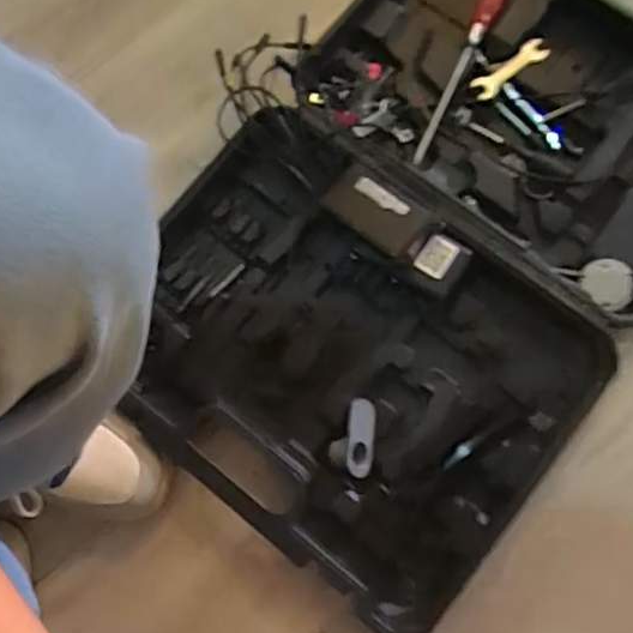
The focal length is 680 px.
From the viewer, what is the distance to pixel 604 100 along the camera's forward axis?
0.68m

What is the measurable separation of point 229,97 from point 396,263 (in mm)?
229

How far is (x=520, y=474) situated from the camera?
59.4cm

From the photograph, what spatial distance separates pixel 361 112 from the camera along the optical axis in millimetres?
710

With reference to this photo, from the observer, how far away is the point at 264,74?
0.68 metres

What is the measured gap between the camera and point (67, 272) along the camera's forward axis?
0.22m

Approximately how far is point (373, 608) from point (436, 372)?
0.691ft

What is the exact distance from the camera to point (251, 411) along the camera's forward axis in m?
0.62

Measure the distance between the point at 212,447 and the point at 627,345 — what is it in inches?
15.68

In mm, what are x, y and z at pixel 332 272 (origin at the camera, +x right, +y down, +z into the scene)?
(15, -42, 648)

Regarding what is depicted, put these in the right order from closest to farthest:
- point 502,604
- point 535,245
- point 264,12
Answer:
1. point 502,604
2. point 535,245
3. point 264,12

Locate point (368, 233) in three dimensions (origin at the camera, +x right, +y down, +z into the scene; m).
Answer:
(0.048, -0.077, 0.633)

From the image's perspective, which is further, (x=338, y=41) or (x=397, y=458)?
(x=338, y=41)

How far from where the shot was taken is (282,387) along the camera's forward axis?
2.052 feet

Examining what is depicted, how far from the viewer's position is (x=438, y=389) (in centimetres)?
61.9

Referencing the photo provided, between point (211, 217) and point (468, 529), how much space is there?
1.242 ft

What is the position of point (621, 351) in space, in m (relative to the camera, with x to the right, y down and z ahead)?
(0.288, 0.034, 0.641)

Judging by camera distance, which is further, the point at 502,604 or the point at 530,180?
the point at 530,180

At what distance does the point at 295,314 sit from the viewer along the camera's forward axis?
646 millimetres

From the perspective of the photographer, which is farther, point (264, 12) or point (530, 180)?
point (264, 12)

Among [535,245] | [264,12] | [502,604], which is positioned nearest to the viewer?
[502,604]

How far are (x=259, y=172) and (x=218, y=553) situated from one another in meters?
0.36

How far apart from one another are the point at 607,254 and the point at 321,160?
11.21 inches
